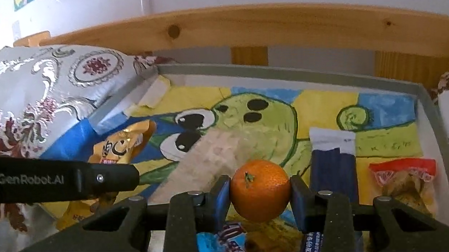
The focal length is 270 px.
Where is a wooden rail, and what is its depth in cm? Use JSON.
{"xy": [275, 28], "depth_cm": 32.3}
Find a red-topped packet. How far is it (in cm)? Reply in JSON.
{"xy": [403, 180], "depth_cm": 17.2}
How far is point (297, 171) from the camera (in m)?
0.221
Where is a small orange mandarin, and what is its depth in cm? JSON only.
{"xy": [260, 195], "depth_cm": 12.1}
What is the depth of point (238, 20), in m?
0.330
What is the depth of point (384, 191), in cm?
17.6
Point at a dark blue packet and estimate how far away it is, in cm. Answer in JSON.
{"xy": [333, 161], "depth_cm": 21.2}
